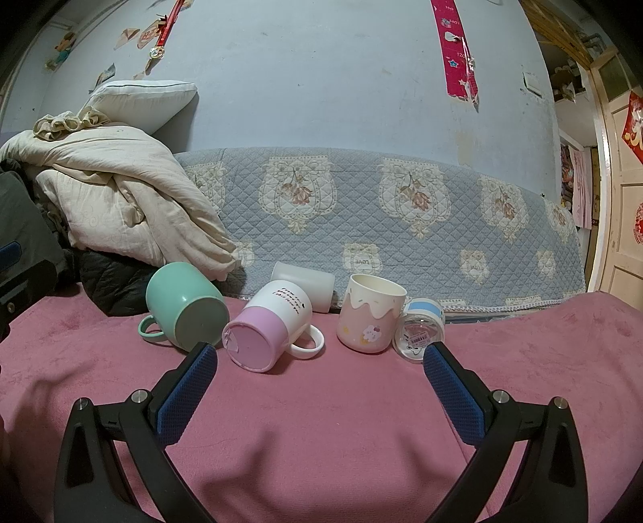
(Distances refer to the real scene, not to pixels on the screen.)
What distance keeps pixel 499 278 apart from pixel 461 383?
0.609 m

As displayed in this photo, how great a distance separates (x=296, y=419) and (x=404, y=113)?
77.0 centimetres

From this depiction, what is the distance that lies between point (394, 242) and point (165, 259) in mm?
478

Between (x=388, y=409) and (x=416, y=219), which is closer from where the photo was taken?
(x=388, y=409)

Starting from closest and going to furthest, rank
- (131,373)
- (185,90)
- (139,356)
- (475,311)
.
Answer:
(131,373) < (139,356) < (475,311) < (185,90)

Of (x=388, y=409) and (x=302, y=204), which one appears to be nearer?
(x=388, y=409)

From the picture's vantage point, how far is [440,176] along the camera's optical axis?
1.808ft

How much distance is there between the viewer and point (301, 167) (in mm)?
580

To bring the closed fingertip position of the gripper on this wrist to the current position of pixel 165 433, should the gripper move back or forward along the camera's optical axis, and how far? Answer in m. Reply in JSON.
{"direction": "back", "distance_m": 0.075}

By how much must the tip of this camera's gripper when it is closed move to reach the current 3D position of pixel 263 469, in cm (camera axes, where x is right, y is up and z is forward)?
(-4.3, -10.7, 0.4)

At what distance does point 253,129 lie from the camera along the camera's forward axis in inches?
25.23

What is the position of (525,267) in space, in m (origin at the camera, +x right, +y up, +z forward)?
(0.574, 0.010, 0.519)

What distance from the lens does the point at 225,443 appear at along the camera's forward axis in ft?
0.484

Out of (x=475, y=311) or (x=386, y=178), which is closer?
(x=475, y=311)

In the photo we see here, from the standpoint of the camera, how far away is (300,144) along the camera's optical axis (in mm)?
643

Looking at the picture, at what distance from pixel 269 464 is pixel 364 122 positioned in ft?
2.492

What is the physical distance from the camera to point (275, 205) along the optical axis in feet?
1.912

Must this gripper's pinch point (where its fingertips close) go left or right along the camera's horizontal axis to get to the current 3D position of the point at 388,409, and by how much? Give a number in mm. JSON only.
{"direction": "right", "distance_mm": 66}

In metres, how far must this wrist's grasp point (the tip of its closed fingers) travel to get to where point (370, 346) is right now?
0.206

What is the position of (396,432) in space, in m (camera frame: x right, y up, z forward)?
(0.069, -0.146, 0.182)

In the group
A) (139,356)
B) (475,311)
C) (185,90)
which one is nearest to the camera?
(139,356)

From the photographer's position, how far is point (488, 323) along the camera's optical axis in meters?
0.427

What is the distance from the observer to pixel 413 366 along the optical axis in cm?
30.7

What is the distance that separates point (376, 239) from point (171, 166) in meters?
0.475

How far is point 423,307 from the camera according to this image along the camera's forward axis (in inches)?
13.63

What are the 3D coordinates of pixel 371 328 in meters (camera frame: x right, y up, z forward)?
(0.065, -0.073, 0.307)

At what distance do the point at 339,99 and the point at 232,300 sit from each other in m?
0.623
